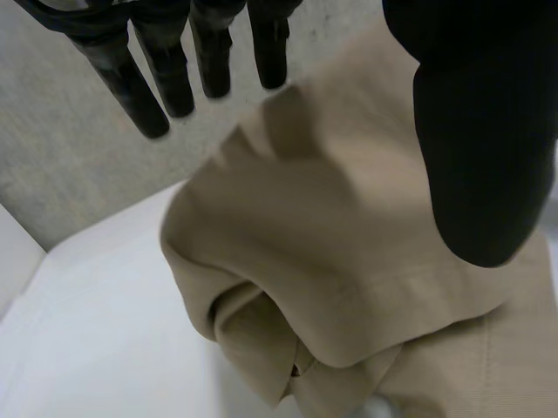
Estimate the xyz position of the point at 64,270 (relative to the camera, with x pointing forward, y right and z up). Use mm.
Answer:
(554, -352, -96)

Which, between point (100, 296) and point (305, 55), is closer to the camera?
point (100, 296)

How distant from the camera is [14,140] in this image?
57.9 centimetres

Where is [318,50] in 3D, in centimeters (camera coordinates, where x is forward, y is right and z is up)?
(68.5, 7.8, 32.4)

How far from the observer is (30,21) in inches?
20.72

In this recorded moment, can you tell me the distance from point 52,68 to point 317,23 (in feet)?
1.567

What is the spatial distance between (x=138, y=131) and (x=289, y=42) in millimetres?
338

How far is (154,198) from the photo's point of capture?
2.202 ft

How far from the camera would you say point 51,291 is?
0.510 meters

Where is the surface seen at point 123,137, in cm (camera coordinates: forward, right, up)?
(63.1, -29.0, 13.9)

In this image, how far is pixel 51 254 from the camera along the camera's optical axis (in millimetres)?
631

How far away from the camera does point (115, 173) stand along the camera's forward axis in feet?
2.139

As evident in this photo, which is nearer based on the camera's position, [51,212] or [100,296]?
[100,296]

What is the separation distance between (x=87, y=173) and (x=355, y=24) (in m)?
0.599

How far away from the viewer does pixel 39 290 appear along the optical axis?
0.526 m

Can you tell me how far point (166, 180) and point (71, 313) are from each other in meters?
0.315

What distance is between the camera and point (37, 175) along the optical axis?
0.611 meters

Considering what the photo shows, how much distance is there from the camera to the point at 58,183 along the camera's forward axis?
2.058 ft

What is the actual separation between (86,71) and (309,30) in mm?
411

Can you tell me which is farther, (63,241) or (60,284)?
(63,241)

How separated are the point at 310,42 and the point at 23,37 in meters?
0.487
